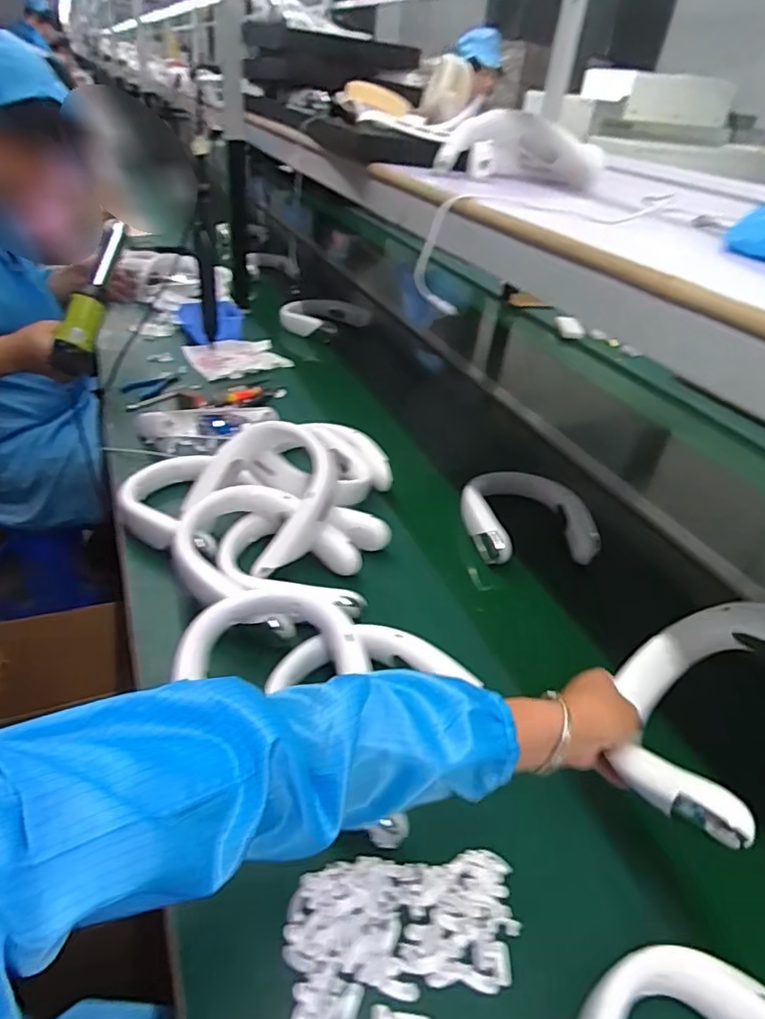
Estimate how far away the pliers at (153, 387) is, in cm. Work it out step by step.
Edges: (120, 390), (180, 380)
Real span across the view: about 11.1 cm
Span in pixels = sqrt((180 - 120)^2 + (390 - 380)^2) = 61 px
Focal length: about 590 px
Distance = focal length * real span / span in pixels = 590 * 11.1 / 61 = 107.4 cm
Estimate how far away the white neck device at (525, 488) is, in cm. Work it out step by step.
Edges: (462, 520), (594, 521)
Real span across the view: about 21.4 cm
Span in pixels = sqrt((594 - 462)^2 + (521 - 520)^2) = 132 px
Distance = focal length * real span / span in pixels = 590 * 21.4 / 132 = 95.7 cm
